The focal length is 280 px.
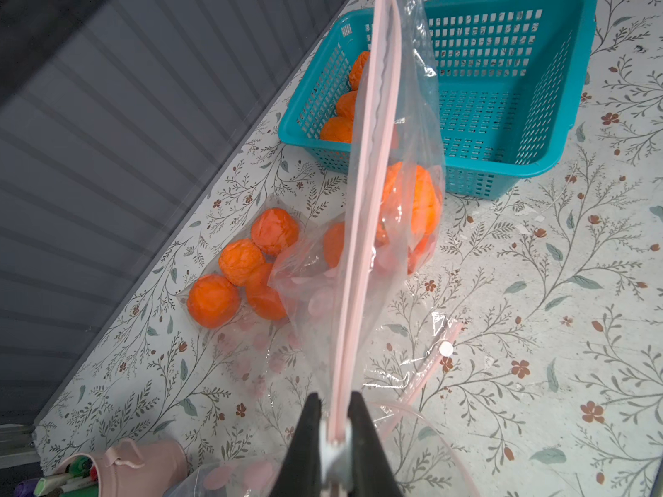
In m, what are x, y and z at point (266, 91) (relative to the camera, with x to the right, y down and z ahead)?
(-0.150, -0.341, 0.647)

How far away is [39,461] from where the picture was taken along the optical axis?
1.560 ft

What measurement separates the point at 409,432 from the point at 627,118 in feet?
1.496

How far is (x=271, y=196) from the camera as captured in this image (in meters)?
0.515

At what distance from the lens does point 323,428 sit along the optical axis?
8.3 centimetres

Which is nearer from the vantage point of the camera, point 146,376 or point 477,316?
point 477,316

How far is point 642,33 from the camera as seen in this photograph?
1.280 feet

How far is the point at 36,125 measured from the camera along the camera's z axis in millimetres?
386

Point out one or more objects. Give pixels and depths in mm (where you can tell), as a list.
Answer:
- orange [410, 202]
- teal basket [494, 107]: 424 mm
- clear zip-top bag [399, 267]

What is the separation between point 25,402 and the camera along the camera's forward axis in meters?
0.509

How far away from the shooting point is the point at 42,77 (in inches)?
14.72

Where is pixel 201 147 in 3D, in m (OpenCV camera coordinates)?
(-0.269, -0.197, 0.580)

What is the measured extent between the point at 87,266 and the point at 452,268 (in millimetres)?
611

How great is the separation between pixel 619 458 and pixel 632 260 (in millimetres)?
185

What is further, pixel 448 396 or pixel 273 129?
pixel 273 129

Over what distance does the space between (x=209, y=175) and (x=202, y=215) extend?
0.355 feet

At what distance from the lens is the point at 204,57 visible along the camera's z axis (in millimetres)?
519

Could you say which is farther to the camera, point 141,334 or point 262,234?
point 141,334
